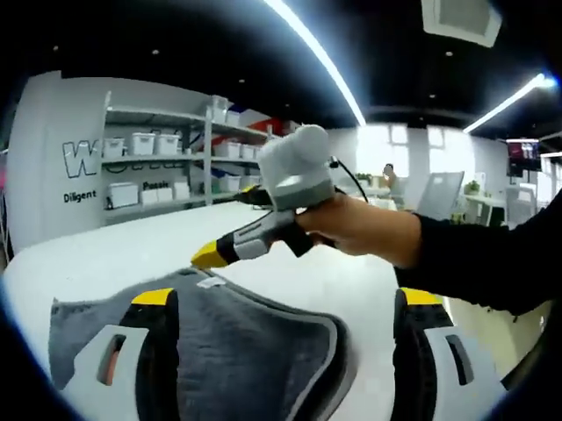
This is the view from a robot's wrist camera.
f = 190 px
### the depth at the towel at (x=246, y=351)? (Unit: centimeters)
15.7 centimeters.

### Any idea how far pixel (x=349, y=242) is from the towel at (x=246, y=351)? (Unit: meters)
0.165 meters.

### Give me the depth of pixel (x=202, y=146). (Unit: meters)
2.882 meters.

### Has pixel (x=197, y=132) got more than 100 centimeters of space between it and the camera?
Yes.

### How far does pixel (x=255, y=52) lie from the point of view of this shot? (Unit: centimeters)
201.5 centimeters.

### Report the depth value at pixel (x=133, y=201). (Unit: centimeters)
171.4 centimeters.

